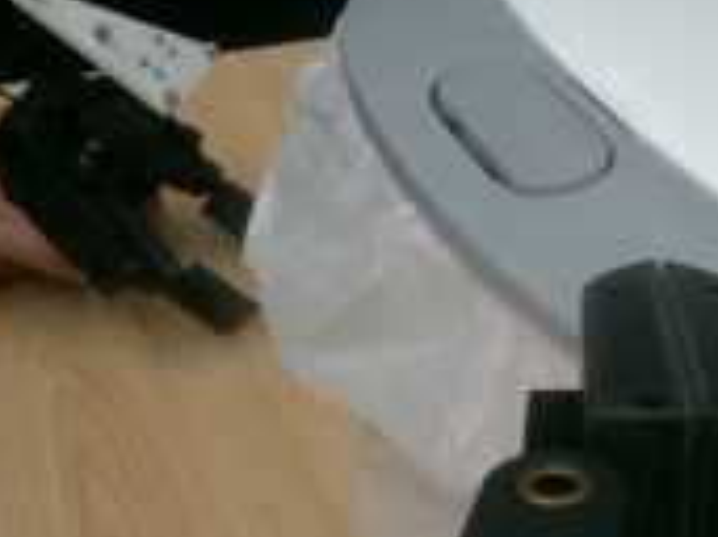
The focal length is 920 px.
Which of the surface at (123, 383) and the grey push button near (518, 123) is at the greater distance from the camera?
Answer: The surface at (123, 383).
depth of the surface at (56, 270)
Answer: 45.4 centimeters.
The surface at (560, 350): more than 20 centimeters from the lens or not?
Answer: No.
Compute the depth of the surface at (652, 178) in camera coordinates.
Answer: 14.6 centimeters.
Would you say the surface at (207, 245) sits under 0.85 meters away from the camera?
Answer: Yes.
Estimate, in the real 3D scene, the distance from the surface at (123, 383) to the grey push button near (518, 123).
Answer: 33.0 centimeters.
